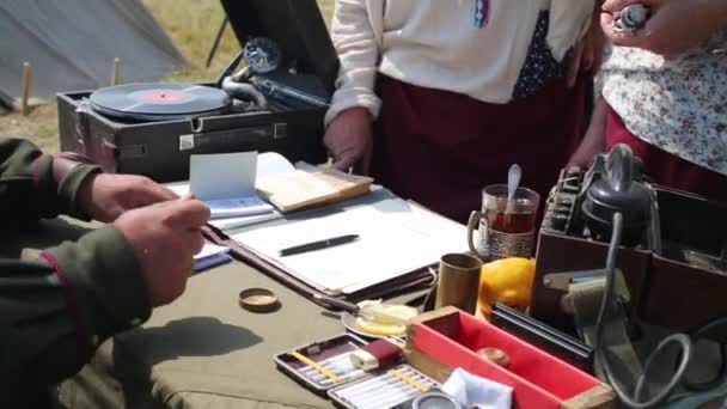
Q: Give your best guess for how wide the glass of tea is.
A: 0.09 meters
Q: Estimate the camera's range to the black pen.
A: 1.91 meters
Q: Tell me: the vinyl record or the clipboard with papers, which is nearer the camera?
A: the clipboard with papers
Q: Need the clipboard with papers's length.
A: 0.38 meters
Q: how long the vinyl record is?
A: 0.24 meters
